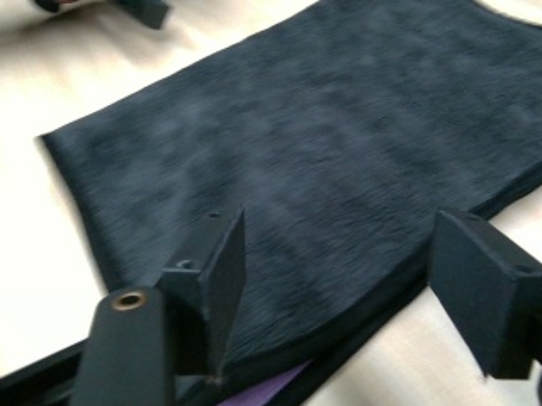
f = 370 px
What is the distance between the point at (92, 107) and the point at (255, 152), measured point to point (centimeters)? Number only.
13.5
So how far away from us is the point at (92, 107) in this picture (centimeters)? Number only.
26.4
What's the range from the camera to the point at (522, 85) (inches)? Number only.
7.8
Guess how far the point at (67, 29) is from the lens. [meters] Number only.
0.336
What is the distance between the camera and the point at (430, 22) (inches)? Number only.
9.5
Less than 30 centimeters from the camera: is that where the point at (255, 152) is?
Yes.
